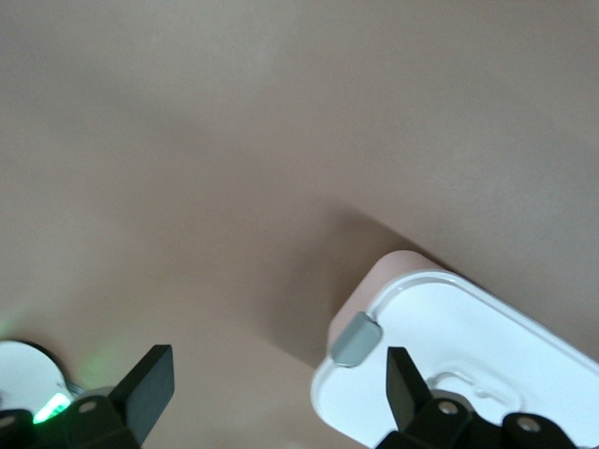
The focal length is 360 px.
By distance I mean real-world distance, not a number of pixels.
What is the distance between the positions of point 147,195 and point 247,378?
0.34m

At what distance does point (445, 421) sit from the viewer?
98 mm

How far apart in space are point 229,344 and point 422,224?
352 millimetres

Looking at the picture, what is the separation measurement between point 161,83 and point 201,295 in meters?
0.30

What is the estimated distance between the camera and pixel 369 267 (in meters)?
0.53

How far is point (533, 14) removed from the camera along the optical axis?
16.79 inches

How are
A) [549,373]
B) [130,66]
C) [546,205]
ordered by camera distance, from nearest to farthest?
1. [549,373]
2. [130,66]
3. [546,205]

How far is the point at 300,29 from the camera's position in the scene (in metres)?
0.44

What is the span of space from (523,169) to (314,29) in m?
0.33

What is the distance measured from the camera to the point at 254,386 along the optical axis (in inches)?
23.82

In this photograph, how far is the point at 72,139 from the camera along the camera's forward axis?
49.3cm

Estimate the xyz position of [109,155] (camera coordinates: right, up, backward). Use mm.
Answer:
(-267, 101, -498)

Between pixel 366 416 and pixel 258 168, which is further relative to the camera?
pixel 258 168

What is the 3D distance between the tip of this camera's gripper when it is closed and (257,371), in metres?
0.47

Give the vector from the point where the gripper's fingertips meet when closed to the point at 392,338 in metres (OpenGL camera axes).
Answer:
(0.107, -0.056, -0.225)

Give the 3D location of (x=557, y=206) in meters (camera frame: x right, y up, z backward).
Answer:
(0.350, 0.031, -0.493)

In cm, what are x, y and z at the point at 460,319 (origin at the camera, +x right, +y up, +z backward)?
(16.7, -9.6, -38.0)

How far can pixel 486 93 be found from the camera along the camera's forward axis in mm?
454

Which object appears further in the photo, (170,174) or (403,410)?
(170,174)

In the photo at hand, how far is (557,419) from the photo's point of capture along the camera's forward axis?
16.37 inches

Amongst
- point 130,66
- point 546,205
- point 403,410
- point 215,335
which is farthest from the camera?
point 215,335

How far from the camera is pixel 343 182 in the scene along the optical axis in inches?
19.54

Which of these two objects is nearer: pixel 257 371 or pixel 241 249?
pixel 241 249

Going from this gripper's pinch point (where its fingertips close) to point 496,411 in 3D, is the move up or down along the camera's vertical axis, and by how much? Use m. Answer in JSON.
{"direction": "down", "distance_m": 0.150}

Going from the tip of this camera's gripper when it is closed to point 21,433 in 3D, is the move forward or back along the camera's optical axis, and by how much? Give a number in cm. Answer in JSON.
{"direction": "back", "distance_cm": 6.9}

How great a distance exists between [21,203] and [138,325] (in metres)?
0.25

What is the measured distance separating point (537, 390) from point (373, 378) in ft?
0.61
